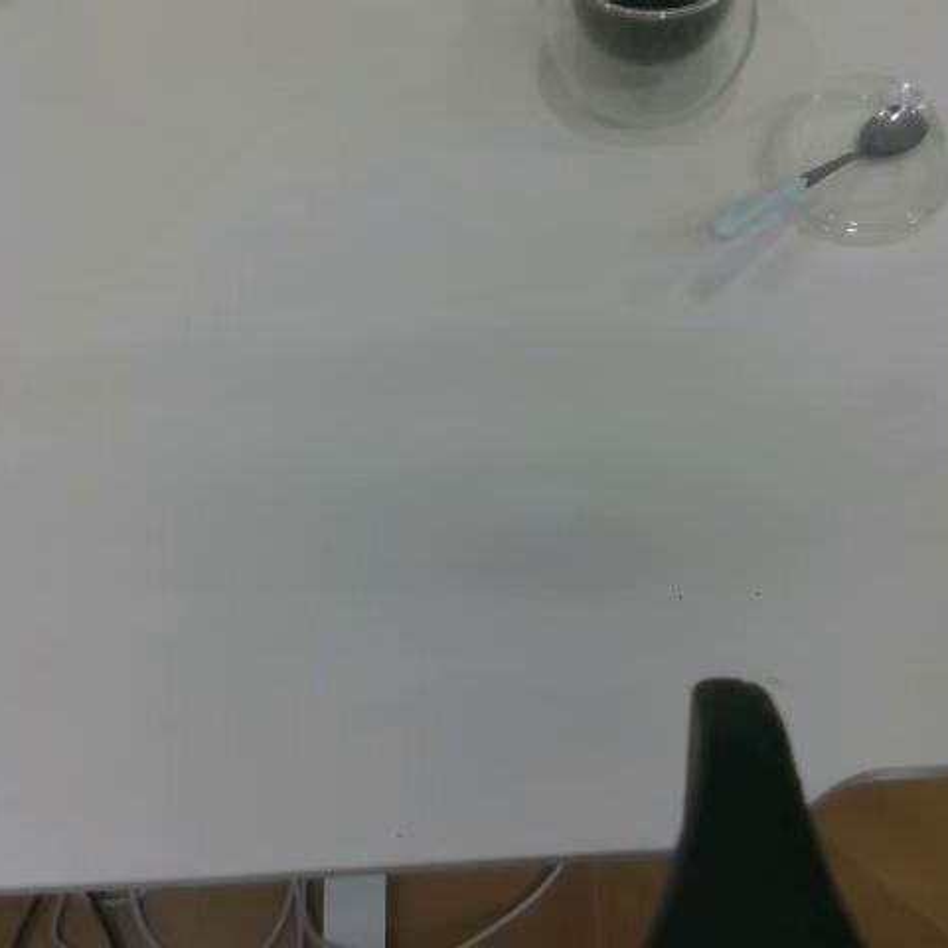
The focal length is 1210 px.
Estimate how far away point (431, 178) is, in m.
0.579
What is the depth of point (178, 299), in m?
0.552
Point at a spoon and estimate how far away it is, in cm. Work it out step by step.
Pixel: (895, 129)
Endpoints: (714, 221), (922, 117)
Size in the image = sqrt((922 - 714)^2 + (221 - 117)^2) = 233 px
Physical size ≈ 11.5 cm
Distance = focal length * physical size / size in the image = 1210 * 11.5 / 233 = 59.7 cm
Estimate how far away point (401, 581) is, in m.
0.490
